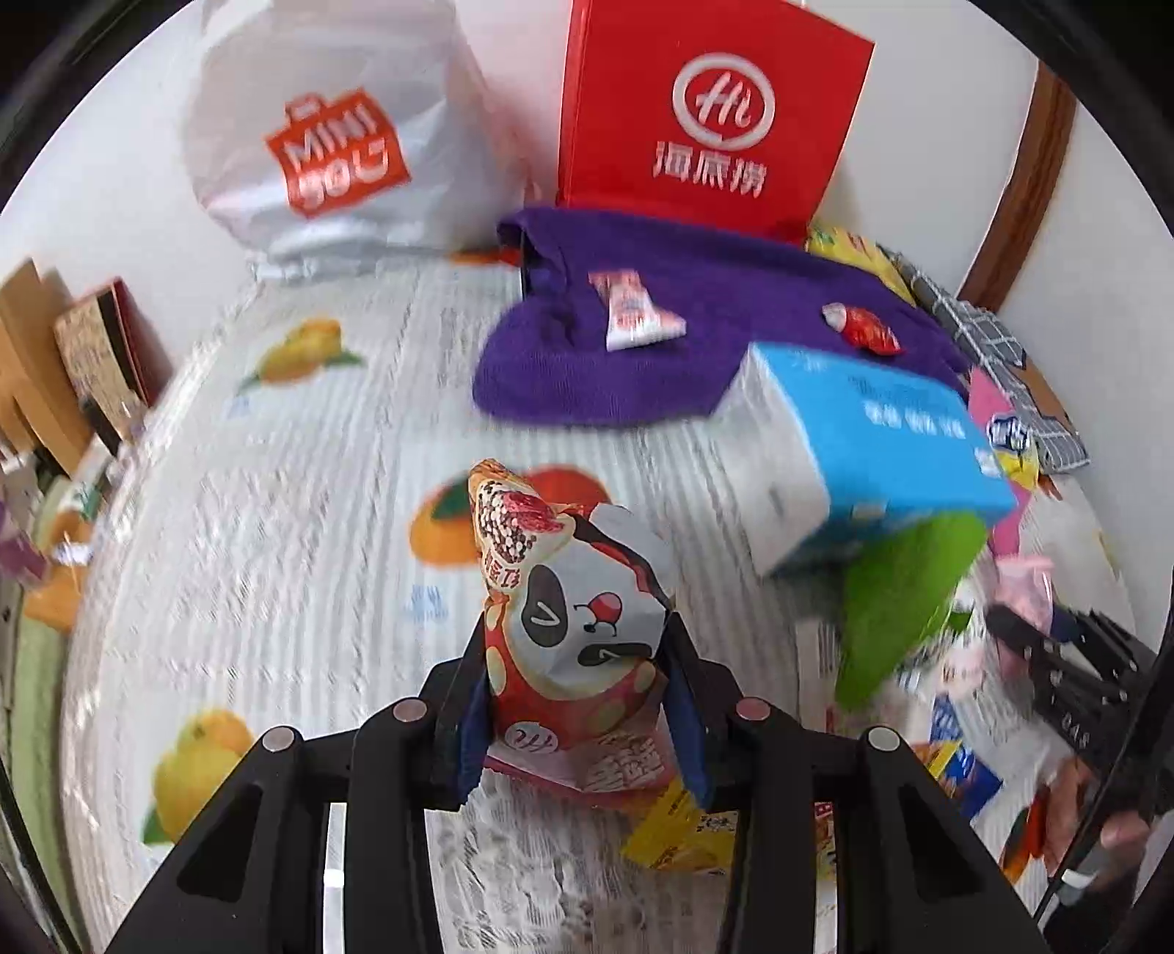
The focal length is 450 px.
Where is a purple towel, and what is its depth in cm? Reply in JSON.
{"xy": [739, 289], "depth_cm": 31.4}
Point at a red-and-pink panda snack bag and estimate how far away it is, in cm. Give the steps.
Location: (580, 584)
Endpoints: (486, 638), (663, 627)
Span in the image = sqrt((663 - 486)^2 + (638 - 627)^2) = 177 px
Physical span ≈ 3.6 cm
Distance from the camera = focal length * physical span / span in the image = 450 * 3.6 / 177 = 9.2 cm
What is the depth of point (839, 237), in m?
0.357
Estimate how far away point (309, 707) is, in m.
0.125
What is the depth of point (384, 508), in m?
0.173
